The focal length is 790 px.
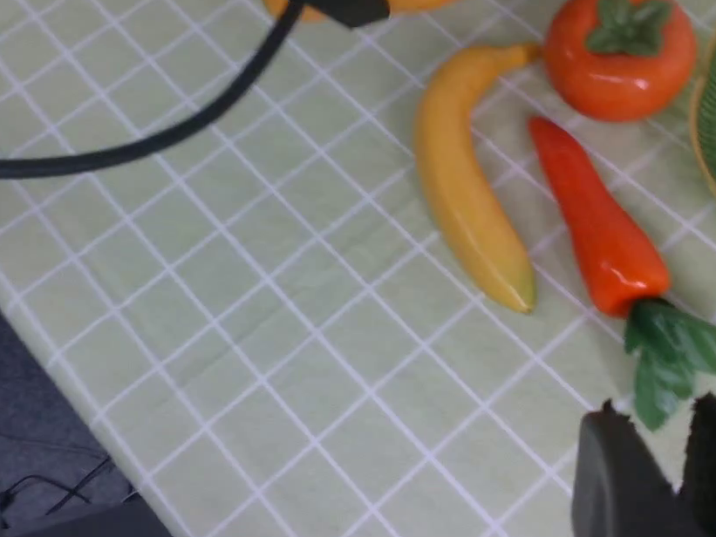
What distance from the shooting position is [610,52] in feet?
1.515

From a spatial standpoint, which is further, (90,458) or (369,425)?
(90,458)

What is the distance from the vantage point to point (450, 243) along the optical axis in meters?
0.462

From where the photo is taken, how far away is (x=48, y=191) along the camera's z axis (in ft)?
1.721

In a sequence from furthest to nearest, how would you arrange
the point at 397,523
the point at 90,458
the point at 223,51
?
the point at 90,458, the point at 223,51, the point at 397,523

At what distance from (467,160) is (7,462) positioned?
1114mm

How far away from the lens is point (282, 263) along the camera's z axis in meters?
0.484

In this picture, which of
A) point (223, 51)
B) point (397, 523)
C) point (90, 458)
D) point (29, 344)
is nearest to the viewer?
point (397, 523)

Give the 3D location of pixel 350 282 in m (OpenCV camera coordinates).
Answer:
(-0.005, 0.008, 0.474)

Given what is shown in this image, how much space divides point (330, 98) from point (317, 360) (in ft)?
0.612

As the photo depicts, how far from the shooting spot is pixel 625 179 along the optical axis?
0.486 m

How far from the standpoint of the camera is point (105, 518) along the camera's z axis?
598 millimetres

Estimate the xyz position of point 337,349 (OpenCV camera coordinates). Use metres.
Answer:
(-0.012, 0.047, 0.457)

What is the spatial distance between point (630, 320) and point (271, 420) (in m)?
0.202

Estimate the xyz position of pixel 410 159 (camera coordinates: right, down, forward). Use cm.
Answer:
(3.3, -7.0, 50.7)

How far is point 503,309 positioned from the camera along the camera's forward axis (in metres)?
0.457

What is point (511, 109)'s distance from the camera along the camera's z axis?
0.515m

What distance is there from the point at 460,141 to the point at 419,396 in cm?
15.2

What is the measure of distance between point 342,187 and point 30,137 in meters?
0.223

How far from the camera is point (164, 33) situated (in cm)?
57.4

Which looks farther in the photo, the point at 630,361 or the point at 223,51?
the point at 223,51

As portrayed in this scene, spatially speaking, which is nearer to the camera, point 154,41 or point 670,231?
point 670,231

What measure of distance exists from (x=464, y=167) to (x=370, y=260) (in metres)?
0.078
